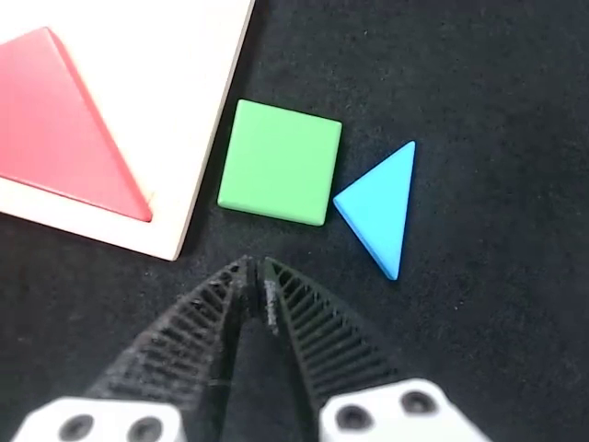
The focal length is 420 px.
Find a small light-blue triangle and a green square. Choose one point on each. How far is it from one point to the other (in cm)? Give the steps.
Small light-blue triangle: at (371, 204), depth ≈ 14.6 cm
Green square: at (282, 151), depth ≈ 14.3 cm
Difference across the image ≈ 3.6 cm
Depth difference = 14.6 − 14.3 = 0.3 cm
Total distance = √(difference across the image² + depth difference²) = √(3.6² + 0.3²) = 3.6 cm
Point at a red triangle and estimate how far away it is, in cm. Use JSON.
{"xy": [58, 147], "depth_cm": 13.6}
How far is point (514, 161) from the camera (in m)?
0.16
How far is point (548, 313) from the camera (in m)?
0.16
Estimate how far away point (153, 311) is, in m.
0.14
